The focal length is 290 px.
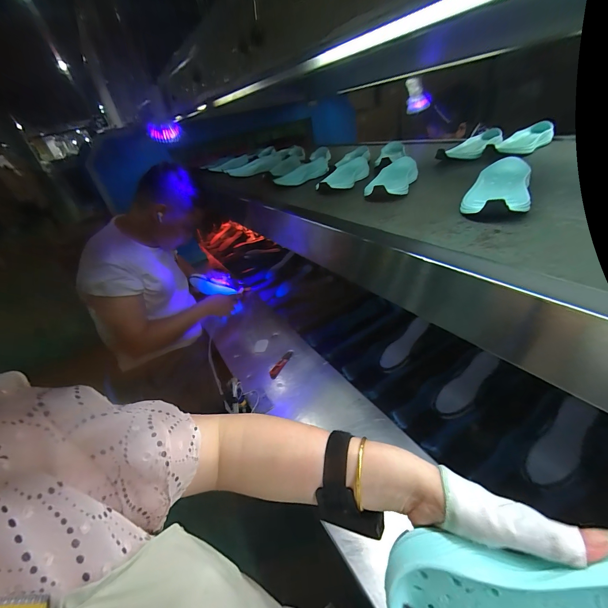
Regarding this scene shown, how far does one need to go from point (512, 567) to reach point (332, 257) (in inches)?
17.89

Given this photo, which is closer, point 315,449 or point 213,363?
point 315,449

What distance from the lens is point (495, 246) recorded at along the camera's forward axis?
14.74 inches

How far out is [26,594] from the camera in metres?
0.122

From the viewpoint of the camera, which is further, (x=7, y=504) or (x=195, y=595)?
(x=195, y=595)

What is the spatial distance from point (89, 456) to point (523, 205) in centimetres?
54.7

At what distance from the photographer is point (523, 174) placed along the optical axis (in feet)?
1.619

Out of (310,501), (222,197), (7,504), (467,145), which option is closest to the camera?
(7,504)

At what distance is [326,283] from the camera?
1167 mm

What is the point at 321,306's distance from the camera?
109.4 cm

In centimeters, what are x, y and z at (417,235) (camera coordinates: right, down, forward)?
(16.9, -10.1, 43.0)

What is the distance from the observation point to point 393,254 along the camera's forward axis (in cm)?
41.0

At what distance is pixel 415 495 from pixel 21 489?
258 mm

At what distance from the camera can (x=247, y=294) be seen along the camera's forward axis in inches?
47.70

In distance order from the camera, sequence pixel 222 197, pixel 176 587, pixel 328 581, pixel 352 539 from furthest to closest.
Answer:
pixel 222 197
pixel 352 539
pixel 328 581
pixel 176 587

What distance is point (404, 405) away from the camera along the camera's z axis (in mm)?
724

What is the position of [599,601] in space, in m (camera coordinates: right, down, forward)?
(0.180, 0.181, 0.177)

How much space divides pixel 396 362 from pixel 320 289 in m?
0.446

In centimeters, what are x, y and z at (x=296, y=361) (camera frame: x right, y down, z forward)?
(-2.1, 16.6, 84.3)

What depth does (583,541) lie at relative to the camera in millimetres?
181

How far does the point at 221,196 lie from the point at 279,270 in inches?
19.74

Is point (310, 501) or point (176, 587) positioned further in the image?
point (310, 501)

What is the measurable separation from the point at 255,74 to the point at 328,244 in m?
0.274
